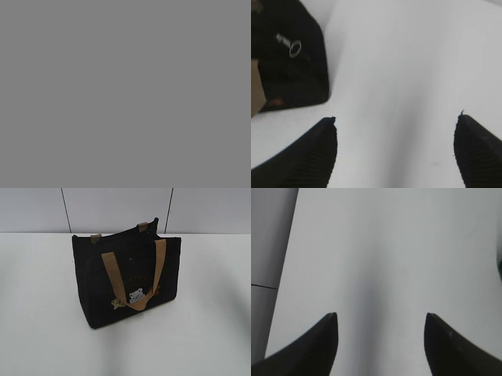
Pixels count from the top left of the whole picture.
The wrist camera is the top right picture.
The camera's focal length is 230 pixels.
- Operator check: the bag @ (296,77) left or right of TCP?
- Left
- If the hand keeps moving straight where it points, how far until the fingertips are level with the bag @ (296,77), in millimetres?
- 255 millimetres
